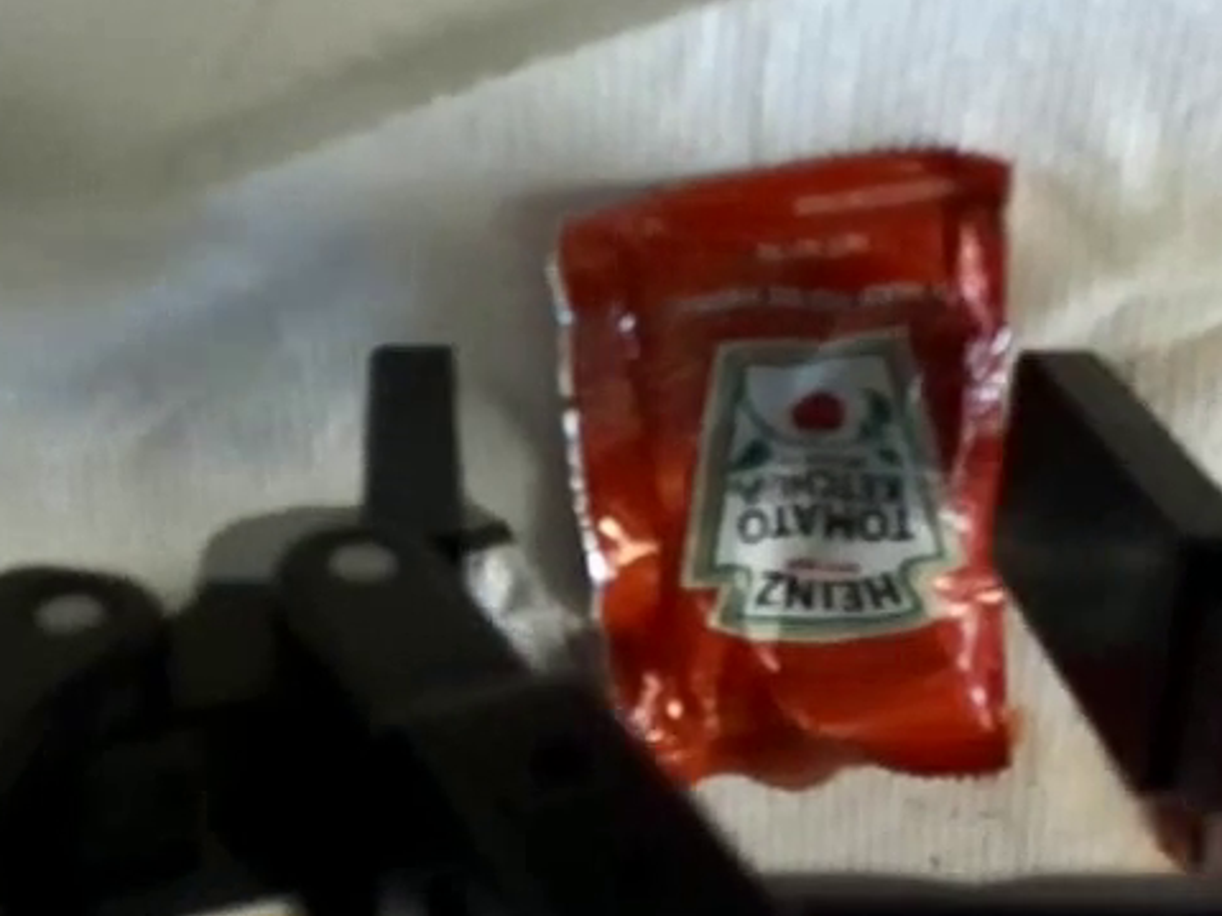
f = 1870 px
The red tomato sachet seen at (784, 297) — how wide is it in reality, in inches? Maybe 1.5 in.
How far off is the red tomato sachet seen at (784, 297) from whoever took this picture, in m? The depth is 0.163 m.
